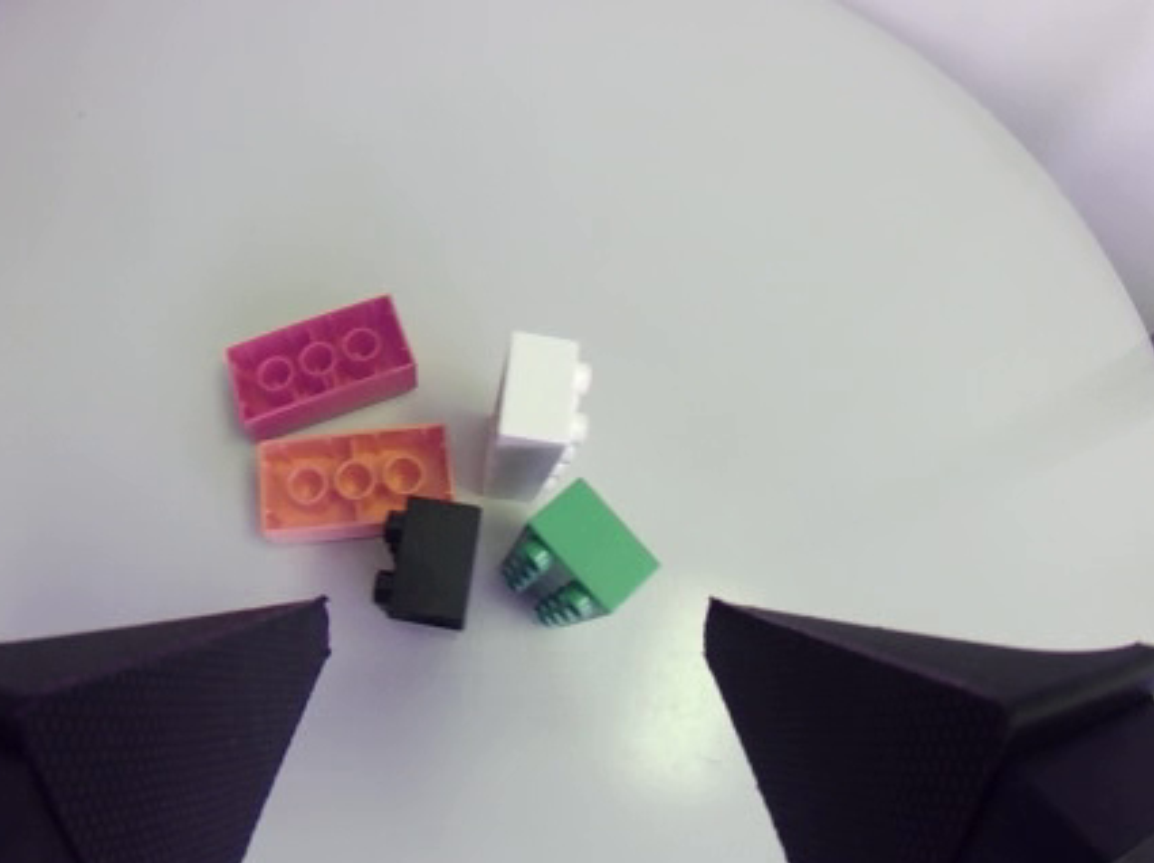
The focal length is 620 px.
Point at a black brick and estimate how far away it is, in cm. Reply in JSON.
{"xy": [433, 560], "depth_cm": 14.7}
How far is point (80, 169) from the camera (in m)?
0.24
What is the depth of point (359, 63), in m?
0.28
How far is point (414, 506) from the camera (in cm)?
15.1
